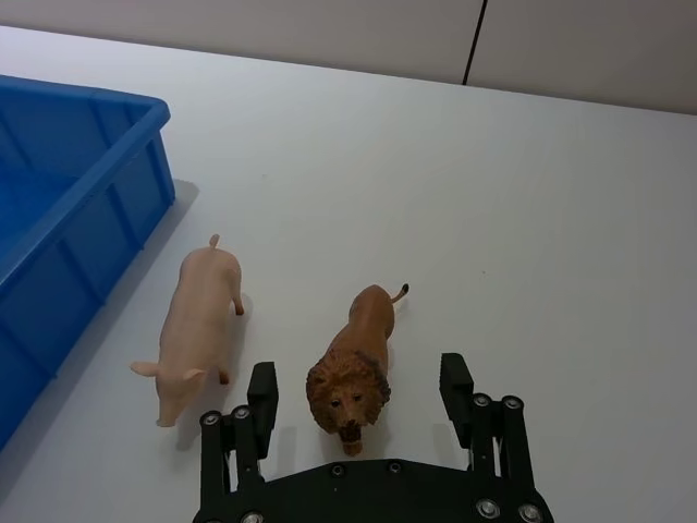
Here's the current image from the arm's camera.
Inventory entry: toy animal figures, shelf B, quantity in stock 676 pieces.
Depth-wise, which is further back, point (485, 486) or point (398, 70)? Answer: Point (398, 70).
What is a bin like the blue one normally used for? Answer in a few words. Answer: Storing or carrying things
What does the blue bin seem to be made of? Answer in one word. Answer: Plastic
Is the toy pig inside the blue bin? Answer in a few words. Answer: No, it's outside the bin.
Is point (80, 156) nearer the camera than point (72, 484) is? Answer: Nope.
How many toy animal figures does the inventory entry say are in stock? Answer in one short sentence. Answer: The entry says 676 pieces are in stock.
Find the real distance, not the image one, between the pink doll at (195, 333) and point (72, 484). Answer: 8.5 cm.
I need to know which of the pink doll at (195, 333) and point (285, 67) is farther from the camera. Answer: Point (285, 67).
